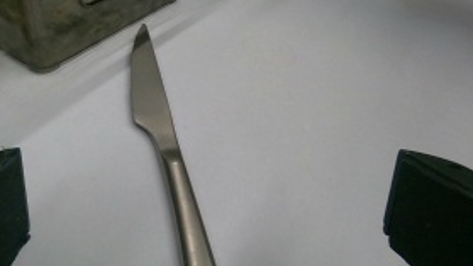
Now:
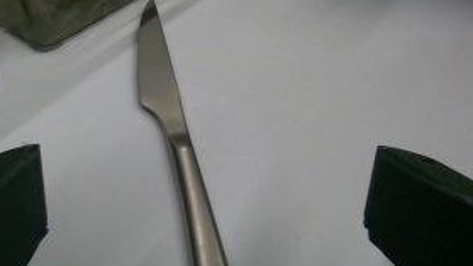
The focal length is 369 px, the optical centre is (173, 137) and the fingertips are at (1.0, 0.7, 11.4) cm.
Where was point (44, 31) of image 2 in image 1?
[43, 54]
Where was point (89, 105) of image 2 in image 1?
[84, 123]
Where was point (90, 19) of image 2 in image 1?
[86, 43]
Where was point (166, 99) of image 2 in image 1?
[158, 117]
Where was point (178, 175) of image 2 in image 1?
[170, 188]
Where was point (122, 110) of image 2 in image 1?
[117, 128]
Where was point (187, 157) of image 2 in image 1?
[178, 171]
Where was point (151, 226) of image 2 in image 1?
[144, 235]
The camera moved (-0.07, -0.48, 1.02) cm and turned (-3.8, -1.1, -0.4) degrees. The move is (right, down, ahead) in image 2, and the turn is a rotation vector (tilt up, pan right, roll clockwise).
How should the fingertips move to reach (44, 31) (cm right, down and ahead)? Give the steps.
Same point in image 1: (43, 54)
Lens distortion: small
With the camera's turn undone = (43, 54) rotated by (3.8, 1.1, 0.4) degrees = (49, 28)
Disparity in x = 49 - 44 = 5 px, too small to triangulate
Estimated depth ~ 20.4 cm
Right of the camera = (x - centre x) * depth / focal length = (44 - 173) * 20.4 / 369 = -7.1 cm
Down from the camera = (y - centre y) * depth / focal length = (31 - 137) * 20.4 / 369 = -5.9 cm
Offset = (right, down, depth) - fingertips = (-7.1, -5.9, 20.4) - (1.0, 0.7, 11.4) = (-8.1, -6.6, 9.0) cm
Would closing now pinch that exact spot? no
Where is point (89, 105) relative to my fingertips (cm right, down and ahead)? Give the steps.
Same point in image 1: (84, 123)
Lens distortion: small
With the camera's turn undone = (84, 123) rotated by (3.8, 1.1, 0.4) degrees = (91, 98)
Disparity in y = 98 - 105 = -7 px, too small to triangulate
Estimated depth ~ 18.9 cm
Right of the camera = (x - centre x) * depth / focal length = (89 - 173) * 18.9 / 369 = -4.3 cm
Down from the camera = (y - centre y) * depth / focal length = (105 - 137) * 18.9 / 369 = -1.6 cm
Offset = (right, down, depth) - fingertips = (-4.3, -1.6, 18.9) - (1.0, 0.7, 11.4) = (-5.3, -2.3, 7.5) cm
Would closing now pinch that exact spot? no
